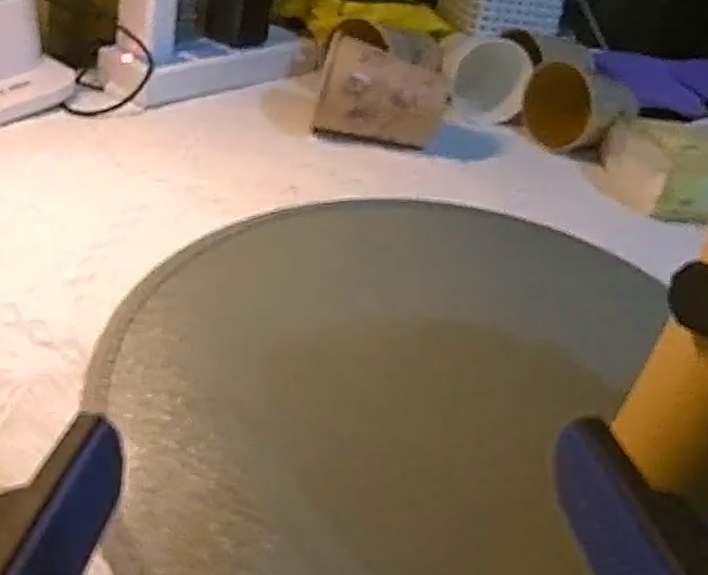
Question: Quick one: depth of point (632, 190)? Give it in centimeters. No need to be exact. Spell it out.
Answer: forty-four centimetres

Question: Quick one: depth of point (172, 58)? Give it in centimeters. No need to be exact. Spell it out.
Answer: forty-six centimetres

Question: Quick one: depth of point (280, 340)? Give it in centimeters. No need to be exact. Spell it out.
Answer: twenty-seven centimetres

Question: Quick one: depth of point (42, 264)? Give it in centimeters. No need to be exact. Spell it out.
Answer: twenty-eight centimetres

Question: Quick one: depth of point (514, 391)? Give it in centimeters. No need to be exact. Spell it out.
Answer: twenty-seven centimetres

